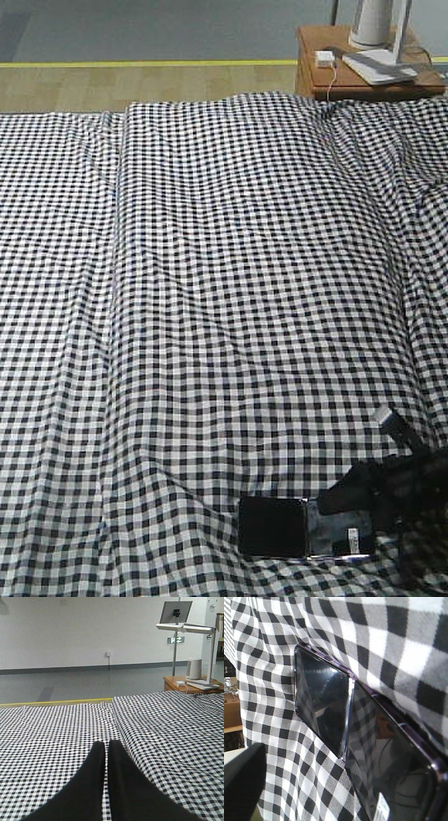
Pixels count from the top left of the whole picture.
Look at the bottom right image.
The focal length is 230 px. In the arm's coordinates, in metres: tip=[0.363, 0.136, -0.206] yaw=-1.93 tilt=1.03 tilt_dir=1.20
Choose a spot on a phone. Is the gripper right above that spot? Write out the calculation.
Phone: at (328, 704)
Going straight down, the gripper lands at: (373, 747)
Offset right in the image ≈ -0.056 m
Offset up in the image ≈ 0.007 m
Image right, in the arm's axes = (cos(yaw), sin(yaw)) = (cos(-1.93), sin(-1.93)) = (-0.352, -0.936)
Image up, in the arm's axes = (-sin(yaw), cos(yaw)) = (0.936, -0.352)
Move = offset right * image right + offset up * image up = -0.056 * (-0.352, -0.936) + 0.007 * (0.936, -0.352) = (0.026, 0.050) m
Target = tip + move = (0.363, 0.136) + (0.026, 0.050) = (0.389, 0.186) m
Length of the move = sqrt(0.026^2 + 0.050^2) = 0.056 m
Lined up (within 0.02 m)? 0.056 >= 0.02, so no
